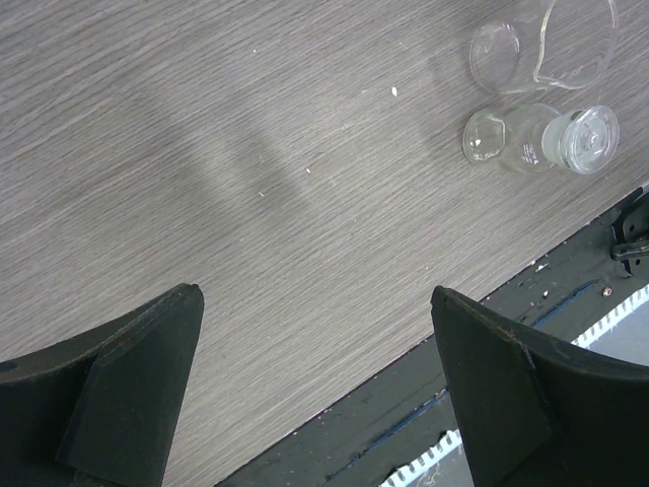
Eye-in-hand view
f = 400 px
### distance gripper fingertips→the bottle? Use cm.
approximately 18.3 cm

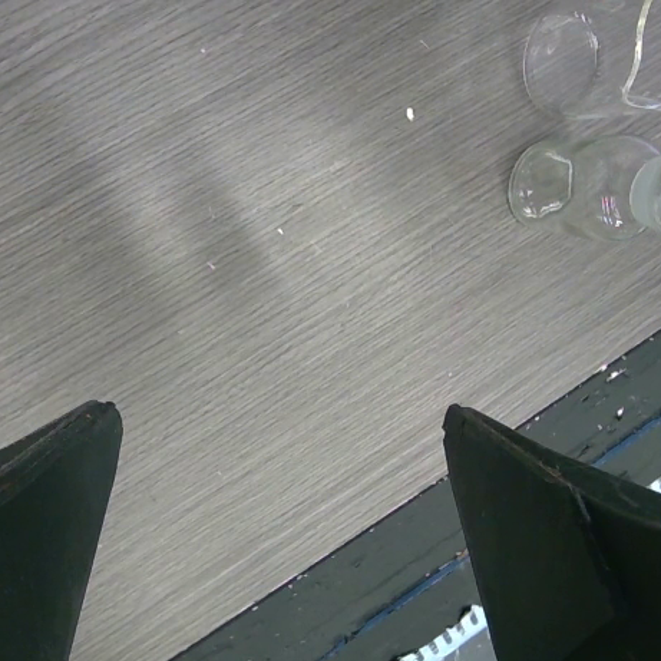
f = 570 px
### distance gripper fingertips→the bottle? Use cm.
approximately 18.2 cm

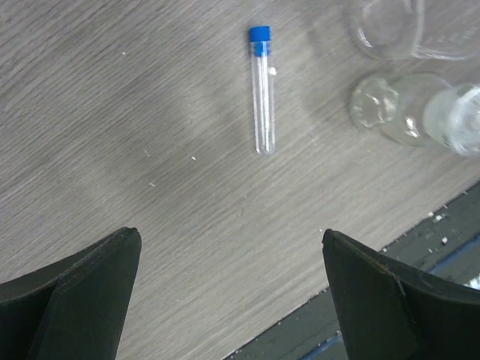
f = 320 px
### distance gripper fingertips→the blue-capped test tube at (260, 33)? Use cm.
approximately 13.1 cm

